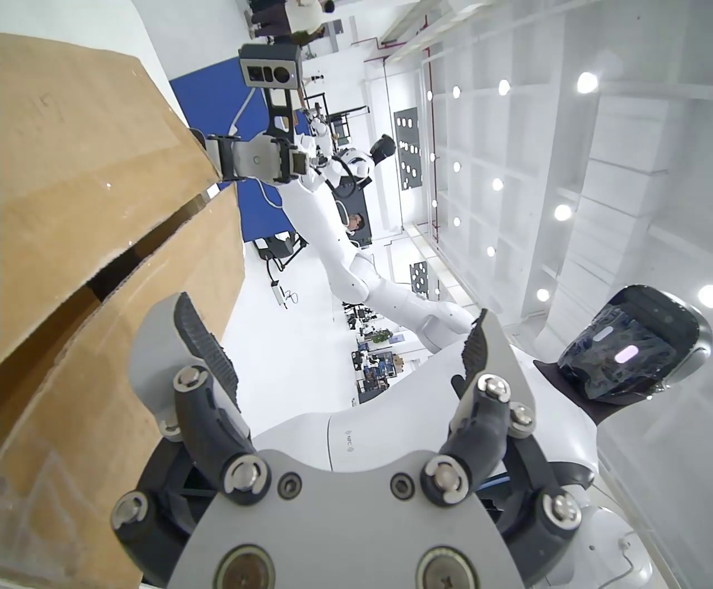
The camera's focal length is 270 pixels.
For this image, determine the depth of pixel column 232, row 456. Close to 0.063 m.
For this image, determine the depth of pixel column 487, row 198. Close to 6.024 m.
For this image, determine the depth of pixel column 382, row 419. Close to 0.497 m.
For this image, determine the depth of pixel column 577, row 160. Close to 4.015 m.
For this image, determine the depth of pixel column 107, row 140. Close to 0.164 m.
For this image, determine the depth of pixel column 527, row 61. Close to 4.012 m.
